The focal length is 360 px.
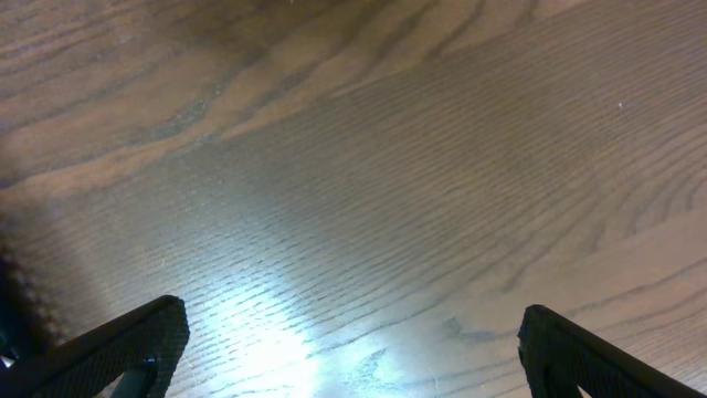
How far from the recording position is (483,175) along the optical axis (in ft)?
0.821

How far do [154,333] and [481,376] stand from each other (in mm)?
272

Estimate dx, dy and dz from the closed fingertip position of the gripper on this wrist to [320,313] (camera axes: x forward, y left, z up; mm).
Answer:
(157, 20, -47)

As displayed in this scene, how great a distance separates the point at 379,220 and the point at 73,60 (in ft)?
0.672

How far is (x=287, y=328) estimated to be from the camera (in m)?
0.250

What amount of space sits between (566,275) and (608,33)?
0.177 m

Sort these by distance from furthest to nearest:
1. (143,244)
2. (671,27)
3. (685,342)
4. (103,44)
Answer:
1. (685,342)
2. (671,27)
3. (143,244)
4. (103,44)

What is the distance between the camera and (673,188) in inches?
10.83

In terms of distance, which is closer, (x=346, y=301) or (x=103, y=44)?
(x=103, y=44)

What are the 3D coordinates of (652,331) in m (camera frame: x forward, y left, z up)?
(0.299, -0.254, -0.112)

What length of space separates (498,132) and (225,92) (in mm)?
181

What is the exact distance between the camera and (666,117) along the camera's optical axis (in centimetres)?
26.3

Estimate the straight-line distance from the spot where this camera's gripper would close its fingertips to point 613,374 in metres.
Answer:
0.057

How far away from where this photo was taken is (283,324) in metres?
0.249

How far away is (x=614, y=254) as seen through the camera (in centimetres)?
27.9

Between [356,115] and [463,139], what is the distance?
2.97 inches

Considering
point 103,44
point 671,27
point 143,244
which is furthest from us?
point 671,27

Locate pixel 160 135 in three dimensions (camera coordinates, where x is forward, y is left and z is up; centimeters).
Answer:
(21.5, 11.4, 3.7)

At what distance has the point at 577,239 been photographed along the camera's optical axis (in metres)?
0.271

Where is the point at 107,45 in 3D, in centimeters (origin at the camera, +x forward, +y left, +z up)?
(20.2, 13.8, 8.6)

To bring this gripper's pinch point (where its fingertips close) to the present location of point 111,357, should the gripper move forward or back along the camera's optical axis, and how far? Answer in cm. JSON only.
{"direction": "back", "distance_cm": 2.5}

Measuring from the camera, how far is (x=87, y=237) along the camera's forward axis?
8.65 inches

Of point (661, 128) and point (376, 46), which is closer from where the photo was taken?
point (376, 46)

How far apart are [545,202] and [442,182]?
0.082m

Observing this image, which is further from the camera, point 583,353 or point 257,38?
point 257,38

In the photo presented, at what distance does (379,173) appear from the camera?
0.239 m

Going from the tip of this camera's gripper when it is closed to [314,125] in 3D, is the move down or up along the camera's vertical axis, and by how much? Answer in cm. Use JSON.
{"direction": "up", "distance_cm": 8.0}
